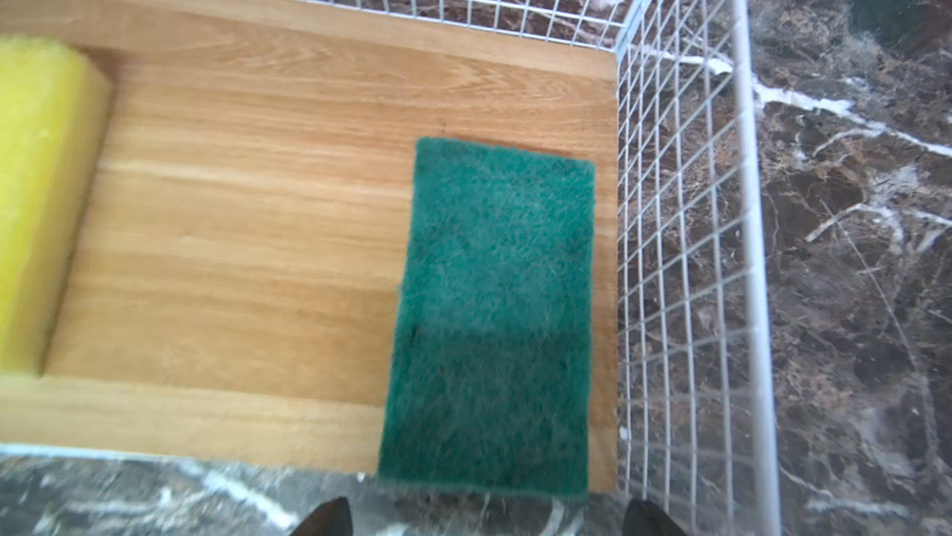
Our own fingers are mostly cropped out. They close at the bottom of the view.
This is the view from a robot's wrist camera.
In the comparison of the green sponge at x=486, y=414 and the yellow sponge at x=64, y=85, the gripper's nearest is the green sponge.
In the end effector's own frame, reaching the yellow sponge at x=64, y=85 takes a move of 156 mm to the left, 98 mm up and 90 mm forward.
